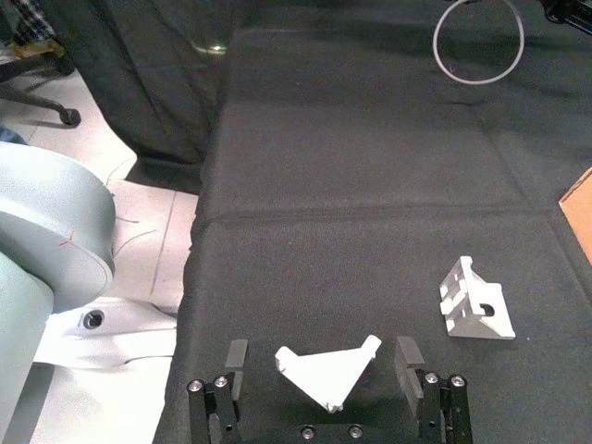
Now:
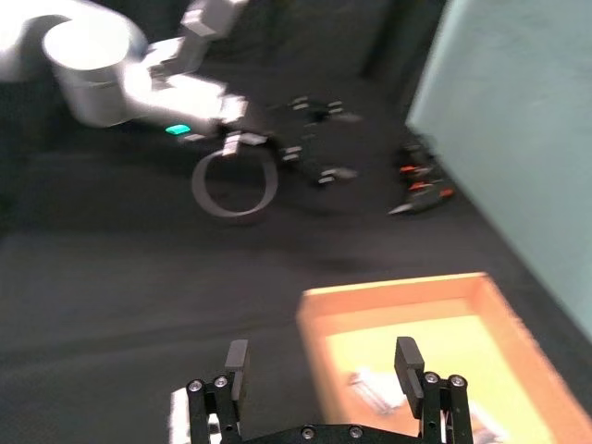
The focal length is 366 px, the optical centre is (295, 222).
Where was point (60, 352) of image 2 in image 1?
[304, 215]
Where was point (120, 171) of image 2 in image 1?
[323, 45]
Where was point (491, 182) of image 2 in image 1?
out of view
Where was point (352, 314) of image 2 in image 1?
out of view
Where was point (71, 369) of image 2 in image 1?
[318, 231]
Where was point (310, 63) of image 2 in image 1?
out of view
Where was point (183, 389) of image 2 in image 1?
[470, 257]
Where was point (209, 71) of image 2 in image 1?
out of view
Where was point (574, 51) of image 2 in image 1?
out of view
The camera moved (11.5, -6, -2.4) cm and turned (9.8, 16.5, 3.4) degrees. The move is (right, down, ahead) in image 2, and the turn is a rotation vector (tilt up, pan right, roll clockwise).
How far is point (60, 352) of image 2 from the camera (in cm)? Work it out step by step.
Same point in image 1: (304, 215)
Lens distortion: small
Corrected for the turn = (304, 215) rotated by (-9.8, -16.5, -3.4) degrees = (197, 282)
Shift in x = 197 - 60 = 137 px
Pixels from centre = 197 - 295 = -98 px
Depth = (focal length * move right - pixels from centre * move ahead) / shift = (366 * 11.5 - (-98) * (-2.4)) / 137 = (4209 - 235.2) / 137 = 3973.8 / 137 = 29.0 cm
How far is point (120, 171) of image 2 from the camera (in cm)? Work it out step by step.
Same point in image 1: (323, 45)
Lens distortion: small
Corrected for the turn = (323, 45) rotated by (-9.8, -16.5, -3.4) degrees = (209, 116)
Shift in x = 209 - 120 = 89 px
Pixels from centre = 209 - 295 = -86 px
Depth = (focal length * move right - pixels from centre * move ahead) / shift = (366 * 11.5 - (-86) * (-2.4)) / 89 = (4209 - 206.4) / 89 = 4002.6 / 89 = 45.0 cm
